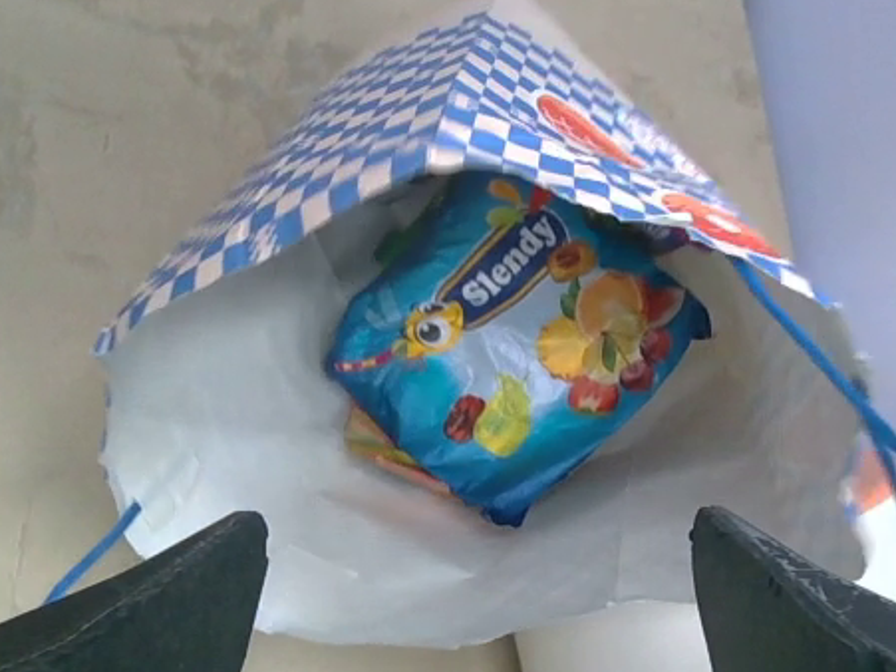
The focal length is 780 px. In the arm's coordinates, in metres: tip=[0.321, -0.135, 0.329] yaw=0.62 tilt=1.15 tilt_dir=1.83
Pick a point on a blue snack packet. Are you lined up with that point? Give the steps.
Blue snack packet: pixel (521, 338)
Going straight down, the gripper lands at: (120, 535)
Gap right in the image ≈ 0.155 m
Gap up in the image ≈ 0.100 m
Image right, in the arm's axes = (cos(yaw), sin(yaw)) = (cos(0.62), sin(0.62)) = (0.814, 0.581)
Image up, in the arm's axes = (-sin(yaw), cos(yaw)) = (-0.581, 0.814)
Move = gap right × image right + gap up × image up = 0.155 × (0.814, 0.581) + 0.100 × (-0.581, 0.814) = (0.068, 0.171) m
New position = tip + move = (0.321, -0.135) + (0.068, 0.171) = (0.389, 0.036) m
Distance to move = √(0.068² + 0.171²) = 0.184 m
Lined up (within 0.02 m)? 0.184 ≥ 0.02, so no
